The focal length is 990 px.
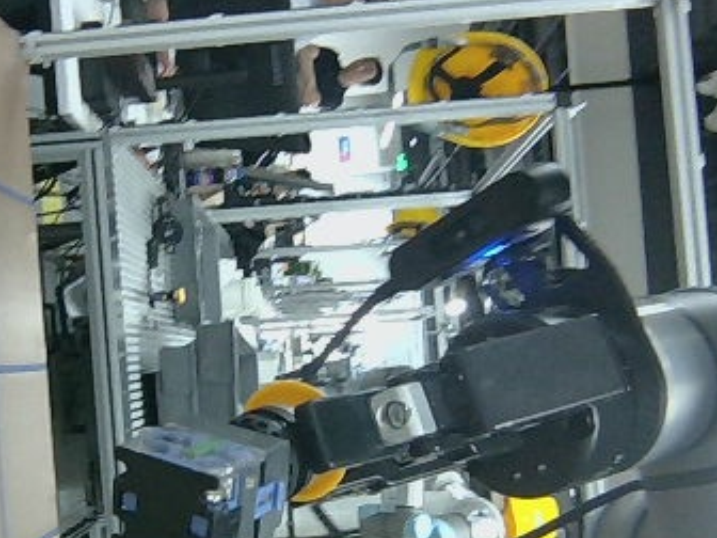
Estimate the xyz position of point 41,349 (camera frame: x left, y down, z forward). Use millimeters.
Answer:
(454, 113, 1378)

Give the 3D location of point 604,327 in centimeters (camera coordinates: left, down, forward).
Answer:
(-10.0, 2.5, 41.8)

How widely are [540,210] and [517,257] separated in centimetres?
2.3

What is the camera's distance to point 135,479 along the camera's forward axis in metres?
0.304

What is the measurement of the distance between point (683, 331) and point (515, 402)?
13.4 centimetres

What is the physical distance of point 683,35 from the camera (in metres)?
1.449

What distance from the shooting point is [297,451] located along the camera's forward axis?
33.5 centimetres

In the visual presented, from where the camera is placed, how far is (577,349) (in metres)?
0.397

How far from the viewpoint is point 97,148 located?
7.006ft

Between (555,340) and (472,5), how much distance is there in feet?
3.704

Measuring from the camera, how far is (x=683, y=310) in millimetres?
483

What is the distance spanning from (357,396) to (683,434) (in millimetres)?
180

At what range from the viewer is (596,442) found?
0.390 meters

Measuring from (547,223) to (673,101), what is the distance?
109.5 centimetres

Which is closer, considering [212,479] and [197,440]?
[212,479]

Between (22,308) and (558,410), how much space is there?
1.078 meters

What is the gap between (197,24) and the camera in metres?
1.440

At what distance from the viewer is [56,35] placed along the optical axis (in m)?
1.436

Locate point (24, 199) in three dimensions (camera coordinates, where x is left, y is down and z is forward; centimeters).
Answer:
(47.1, -10.0, 137.1)
